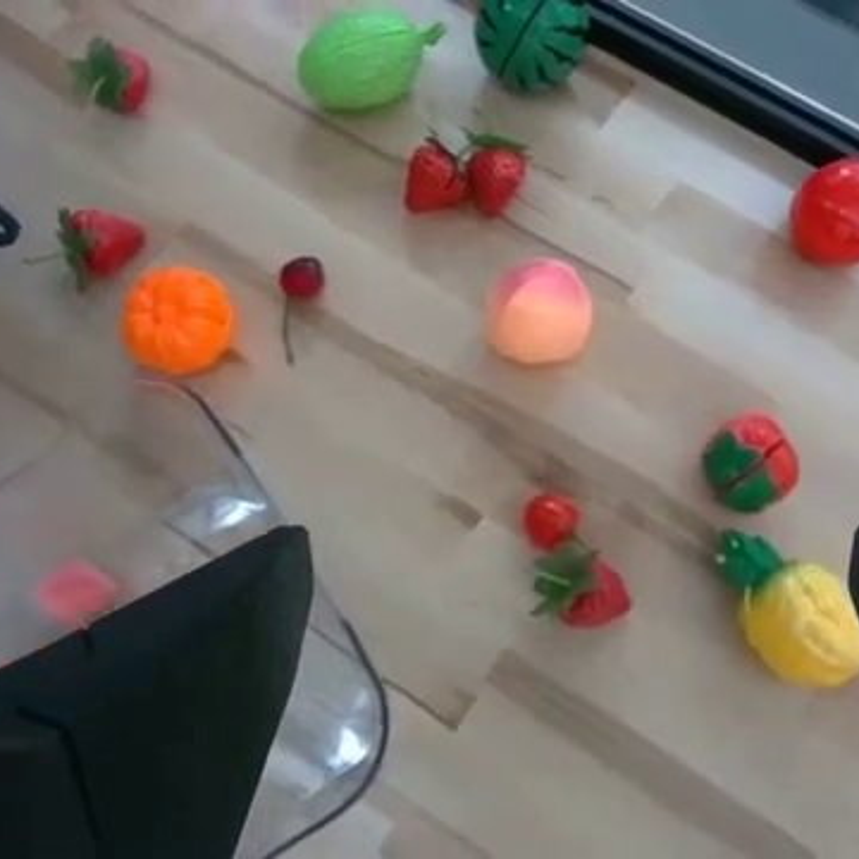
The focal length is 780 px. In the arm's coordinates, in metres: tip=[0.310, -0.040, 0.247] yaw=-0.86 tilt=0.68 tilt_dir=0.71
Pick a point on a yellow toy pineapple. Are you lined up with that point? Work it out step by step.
Yellow toy pineapple: pixel (802, 628)
Where the gripper would land if it went straight down: (555, 646)
Gap right in the picture ≈ 0.102 m
Gap up in the picture ≈ 0.005 m
Picture right, in the arm's axes = (cos(yaw), sin(yaw)) = (cos(-0.86), sin(-0.86)) = (0.652, -0.758)
Picture up, in the arm's axes = (-sin(yaw), cos(yaw)) = (0.758, 0.652)
Move = gap right · picture right + gap up · picture up = 0.102 · (0.652, -0.758) + 0.005 · (0.758, 0.652) = (0.070, -0.074) m
Goal = tip + move = (0.310, -0.040) + (0.070, -0.074) = (0.380, -0.114) m
Distance to move = √(0.070² + (-0.074)²) = 0.102 m
Lined up (within 0.02 m)? 0.102 ≥ 0.02, so no
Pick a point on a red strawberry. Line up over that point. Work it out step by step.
Red strawberry: pixel (435, 180)
Where the gripper would land if it went straight down: (555, 646)
Gap right in the picture ≈ -0.060 m
Gap up in the picture ≈ 0.231 m
Picture right, in the arm's axes = (cos(yaw), sin(yaw)) = (cos(-0.86), sin(-0.86)) = (0.652, -0.758)
Picture up, in the arm's axes = (-sin(yaw), cos(yaw)) = (0.758, 0.652)
Move = gap right · picture right + gap up · picture up = -0.060 · (0.652, -0.758) + 0.231 · (0.758, 0.652) = (0.136, 0.196) m
Goal = tip + move = (0.310, -0.040) + (0.136, 0.196) = (0.446, 0.156) m
Distance to move = √(0.136² + 0.196²) = 0.239 m
Already lined up (within 0.02 m)? 0.239 ≥ 0.02, so no
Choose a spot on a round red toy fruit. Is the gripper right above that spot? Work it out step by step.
Round red toy fruit: pixel (845, 215)
Where the gripper would land if it went straight down: (555, 646)
Gap right in the picture ≈ 0.150 m
Gap up in the picture ≈ 0.209 m
Picture right, in the arm's axes = (cos(yaw), sin(yaw)) = (cos(-0.86), sin(-0.86)) = (0.652, -0.758)
Picture up, in the arm's axes = (-sin(yaw), cos(yaw)) = (0.758, 0.652)
Move = gap right · picture right + gap up · picture up = 0.150 · (0.652, -0.758) + 0.209 · (0.758, 0.652) = (0.256, 0.023) m
Goal = tip + move = (0.310, -0.040) + (0.256, 0.023) = (0.566, -0.017) m
Distance to move = √(0.256² + 0.023²) = 0.257 m
Lined up (within 0.02 m)? 0.257 ≥ 0.02, so no
